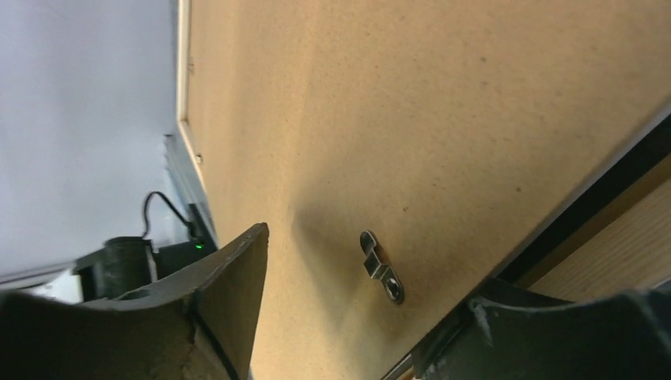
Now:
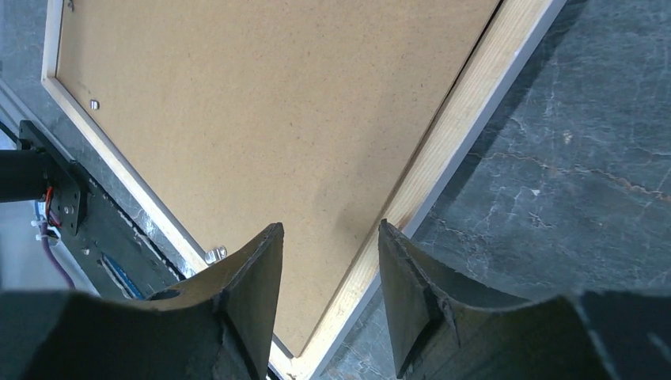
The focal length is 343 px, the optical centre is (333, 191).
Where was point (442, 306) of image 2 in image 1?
on the gripper
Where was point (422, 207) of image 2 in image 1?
moved
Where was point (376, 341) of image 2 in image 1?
out of view
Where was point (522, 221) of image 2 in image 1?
out of view
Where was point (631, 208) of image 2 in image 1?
out of view
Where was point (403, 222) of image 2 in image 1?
moved
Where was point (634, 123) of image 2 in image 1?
out of view
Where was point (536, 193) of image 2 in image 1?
out of view
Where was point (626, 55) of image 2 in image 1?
out of view
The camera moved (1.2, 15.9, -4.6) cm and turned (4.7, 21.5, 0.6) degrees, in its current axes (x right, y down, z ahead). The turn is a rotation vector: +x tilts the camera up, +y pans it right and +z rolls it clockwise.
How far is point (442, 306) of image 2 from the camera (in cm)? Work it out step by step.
In image 1: it moves with the camera, so can't triangulate
Estimated depth ≈ 6.3 cm
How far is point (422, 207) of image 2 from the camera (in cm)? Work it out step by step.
In image 1: it moved, so can't triangulate
Estimated depth ≈ 15.9 cm
